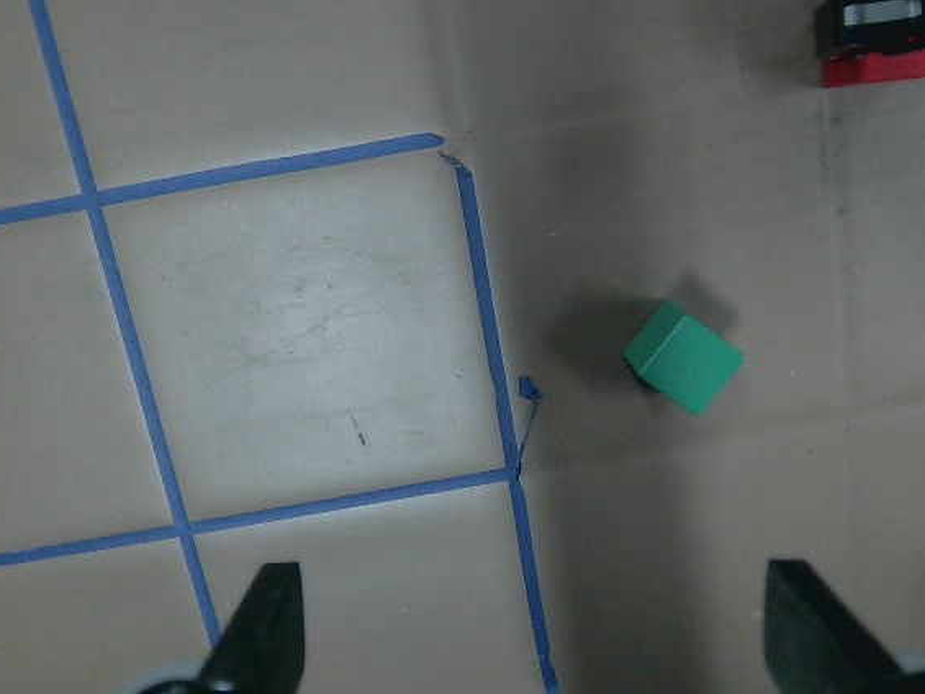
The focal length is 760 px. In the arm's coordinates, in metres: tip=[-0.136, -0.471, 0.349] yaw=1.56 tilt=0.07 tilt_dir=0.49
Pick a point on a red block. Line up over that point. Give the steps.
Red block: at (875, 67)
Spot straight below the gripper: (483, 295)
Error right in the image ≈ 0.228 m
Error up in the image ≈ 0.137 m
Image right, in the arm's axes = (cos(yaw), sin(yaw)) = (cos(1.56), sin(1.56)) = (0.011, 1.000)
Image up, in the arm's axes = (-sin(yaw), cos(yaw)) = (-1.000, 0.011)
Move = error right × image right + error up × image up = 0.228 × (0.011, 1.000) + 0.137 × (-1.000, 0.011) = (-0.134, 0.230) m
New position = tip + move = (-0.136, -0.471) + (-0.134, 0.230) = (-0.270, -0.241) m
Distance to move = √((-0.134)² + 0.230²) = 0.266 m
Lined up before moving (within 0.02 m)? 0.266 ≥ 0.02, so no
